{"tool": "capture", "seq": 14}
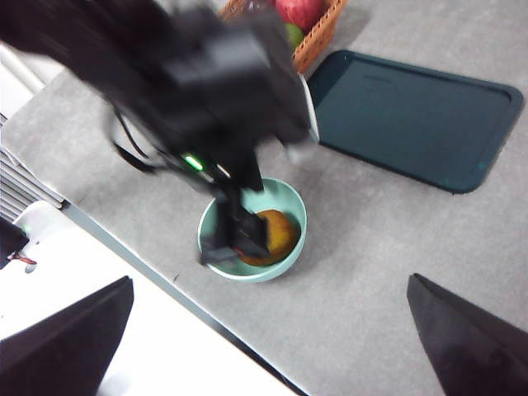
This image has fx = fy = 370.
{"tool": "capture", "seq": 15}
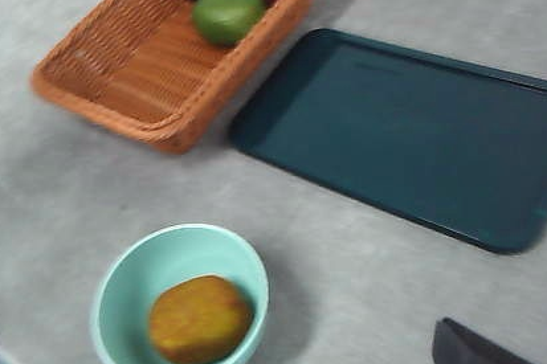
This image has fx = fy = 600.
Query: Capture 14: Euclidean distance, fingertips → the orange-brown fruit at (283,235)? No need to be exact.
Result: Measured from the fingertips, the orange-brown fruit at (283,235) is 267 mm away.
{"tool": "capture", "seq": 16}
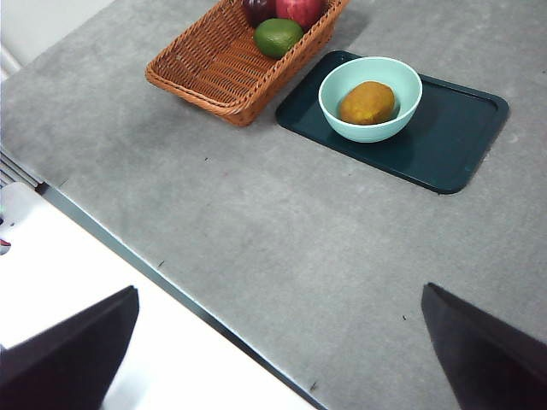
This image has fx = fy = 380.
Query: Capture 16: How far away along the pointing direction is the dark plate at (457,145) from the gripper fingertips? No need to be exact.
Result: For the fingertips to be even with the dark plate at (457,145), the arm must advance 349 mm.
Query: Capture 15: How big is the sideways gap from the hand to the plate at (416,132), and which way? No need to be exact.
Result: The arm's lateral step to align the jaws with the plate at (416,132) is 165 mm right.
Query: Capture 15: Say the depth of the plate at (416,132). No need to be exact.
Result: The camera sees the plate at (416,132) at a depth of 487 mm.
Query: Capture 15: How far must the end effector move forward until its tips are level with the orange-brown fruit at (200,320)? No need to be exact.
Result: Along the tool axis, the orange-brown fruit at (200,320) sits beyond the tool tip by 234 mm.
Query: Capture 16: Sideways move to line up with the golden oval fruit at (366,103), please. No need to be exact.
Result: Relative to the jaws, the side-to-side position of the golden oval fruit at (366,103) is 102 mm right.
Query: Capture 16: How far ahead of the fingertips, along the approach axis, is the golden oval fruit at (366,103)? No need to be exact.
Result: The gripper's remaining advance to be level with the golden oval fruit at (366,103) is 368 mm.
